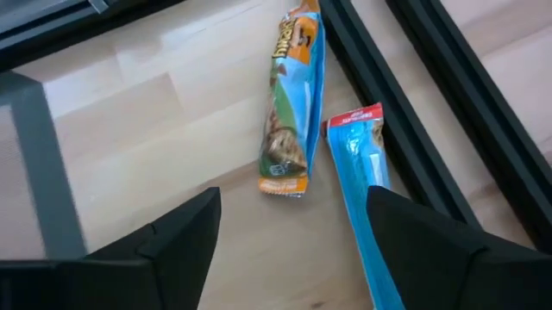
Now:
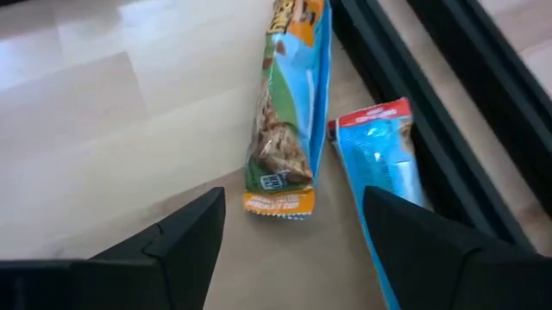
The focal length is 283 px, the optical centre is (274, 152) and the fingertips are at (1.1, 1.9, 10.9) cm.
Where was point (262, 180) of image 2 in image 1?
[271, 169]
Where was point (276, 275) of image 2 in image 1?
[281, 236]
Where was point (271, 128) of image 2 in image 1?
[276, 131]
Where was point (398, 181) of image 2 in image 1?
[370, 169]
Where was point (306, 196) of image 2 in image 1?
[302, 180]
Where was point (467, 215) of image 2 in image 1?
[426, 195]
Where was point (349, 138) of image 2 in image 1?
[336, 135]
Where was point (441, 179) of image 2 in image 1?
[406, 166]
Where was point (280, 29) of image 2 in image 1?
[282, 54]
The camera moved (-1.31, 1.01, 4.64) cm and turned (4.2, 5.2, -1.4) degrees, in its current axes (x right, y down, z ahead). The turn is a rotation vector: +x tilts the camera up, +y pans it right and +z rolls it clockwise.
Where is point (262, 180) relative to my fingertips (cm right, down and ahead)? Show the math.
In image 1: (271, 169)
Lens distortion: small
Corrected for the turn = (271, 169) rotated by (-4.2, -5.2, 1.4) degrees = (244, 190)
Disparity in x = 244 − 262 = -18 px
Pixels from centre = 244 − 274 = -30 px
Depth = (focal length × move right − pixels from centre × move ahead) / disparity = (283 × (-1.31) − (-30) × 4.64) / (-18) = (-370.73 − (-139.2)) / (-18) = -231.53 / (-18) = 12.9 cm
Right of the camera = (x − centre x) × depth / focal length = (262 − 274) × 12.9 / 283 = -0.5 cm
Down from the camera = (y − centre y) × depth / focal length = (180 − 152) × 12.9 / 283 = 1.3 cm
From the fingertips = (right, down, depth) − fingertips = (-0.5, 1.3, 12.9) − (1.1, 1.9, 10.9) = (-1.6, -0.6, 2.0) cm
Between the fingers? no
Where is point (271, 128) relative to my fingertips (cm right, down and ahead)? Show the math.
In image 1: (276, 131)
Lens distortion: small
Corrected for the turn = (276, 131) rotated by (-4.2, -5.2, 1.4) degrees = (251, 152)
Disparity in y = 152 − 128 = 24 px
Pixels from centre = 152 − 152 = 0 px
Depth = (focal length × move down − pixels from centre × move ahead) / disparity = (283 × 1.01 − 0 × 4.64) / 24 = (285.83 − 0) / 24 = 285.83 / 24 = 11.9 cm
Right of the camera = (x − centre x) × depth / focal length = (271 − 274) × 11.9 / 283 = -0.1 cm
Down from the camera = (y − centre y) × depth / focal length = (128 − 152) × 11.9 / 283 = -1.0 cm
From the fingertips = (right, down, depth) − fingertips = (-0.1, -1.0, 11.9) − (1.1, 1.9, 10.9) = (-1.2, -2.9, 1.0) cm
Between the fingers? no
